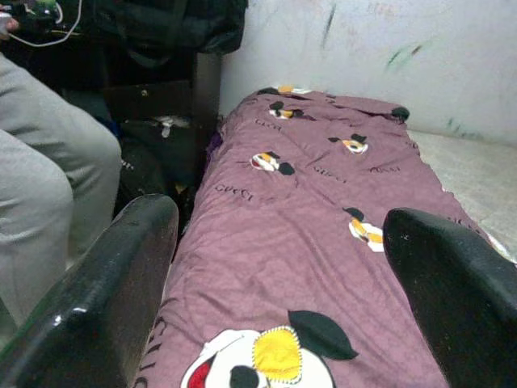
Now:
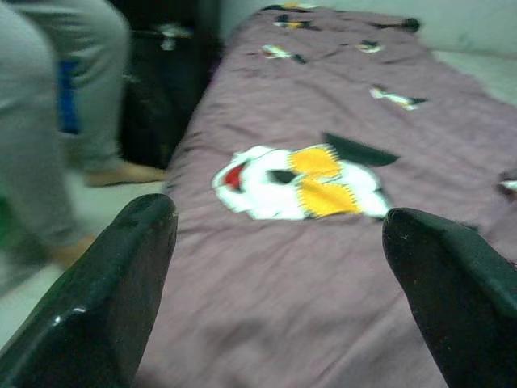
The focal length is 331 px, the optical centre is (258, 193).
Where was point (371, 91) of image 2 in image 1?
[350, 225]
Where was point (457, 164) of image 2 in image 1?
[416, 349]
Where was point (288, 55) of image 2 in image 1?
[276, 164]
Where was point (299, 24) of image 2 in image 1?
[292, 113]
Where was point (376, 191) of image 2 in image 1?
out of view
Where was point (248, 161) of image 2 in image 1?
[215, 354]
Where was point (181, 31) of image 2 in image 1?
[179, 122]
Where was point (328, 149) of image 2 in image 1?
[293, 332]
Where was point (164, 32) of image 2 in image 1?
[163, 123]
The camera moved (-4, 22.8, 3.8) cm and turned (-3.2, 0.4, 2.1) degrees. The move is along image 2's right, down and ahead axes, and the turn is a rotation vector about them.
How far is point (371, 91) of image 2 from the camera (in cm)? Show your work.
Match in image 1: (350, 225)
Lens distortion: small
Corrected for the turn = (350, 225) rotated by (3.2, -0.4, -2.1) degrees = (348, 203)
Parallax in y = 203 − 91 = 112 px
Pixels from centre = 203 − 193 = 10 px
Depth = (focal length × move down − pixels from centre × move ahead) / parallax = (331 × 22.8 − 10 × 3.8) / 112 = (7546.8 − 38) / 112 = 7508.8 / 112 = 67.0 cm
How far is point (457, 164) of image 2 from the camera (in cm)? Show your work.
Match in image 1: (416, 349)
Lens distortion: small
Corrected for the turn = (416, 349) rotated by (3.2, -0.4, -2.1) degrees = (415, 321)
Parallax in y = 321 − 164 = 157 px
Pixels from centre = 321 − 193 = 128 px
Depth = (focal length × move down − pixels from centre × move ahead) / parallax = (331 × 22.8 − 128 × 3.8) / 157 = (7546.8 − 486.4) / 157 = 7060.4 / 157 = 45.0 cm
